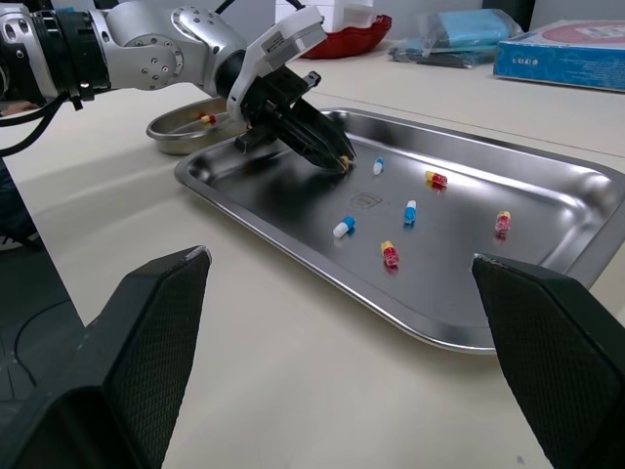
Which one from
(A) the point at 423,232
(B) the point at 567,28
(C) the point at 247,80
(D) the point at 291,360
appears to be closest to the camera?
(D) the point at 291,360

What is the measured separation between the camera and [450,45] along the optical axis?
635 mm

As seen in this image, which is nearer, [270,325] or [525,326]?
[525,326]

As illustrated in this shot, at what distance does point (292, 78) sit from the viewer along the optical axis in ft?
1.08

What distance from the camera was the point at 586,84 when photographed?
1.594 feet

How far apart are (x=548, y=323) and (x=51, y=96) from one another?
14.38 inches

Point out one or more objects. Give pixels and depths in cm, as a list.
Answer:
- red-yellow capsule [208,118]: 49.1 cm

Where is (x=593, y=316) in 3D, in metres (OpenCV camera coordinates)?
(0.050, 0.014, 0.066)

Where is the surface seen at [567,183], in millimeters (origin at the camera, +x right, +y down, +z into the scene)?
(190, -39, 279)

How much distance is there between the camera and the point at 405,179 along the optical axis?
0.33 meters

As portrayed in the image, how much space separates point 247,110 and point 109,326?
301 millimetres

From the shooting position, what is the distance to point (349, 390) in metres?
0.17

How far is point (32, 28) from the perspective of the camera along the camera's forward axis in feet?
0.90

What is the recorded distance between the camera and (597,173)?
26.3 centimetres

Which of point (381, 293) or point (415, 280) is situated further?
point (415, 280)

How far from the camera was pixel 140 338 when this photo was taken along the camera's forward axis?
0.06 meters

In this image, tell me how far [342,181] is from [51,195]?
0.934 ft

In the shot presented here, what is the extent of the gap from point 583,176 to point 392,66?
512 mm
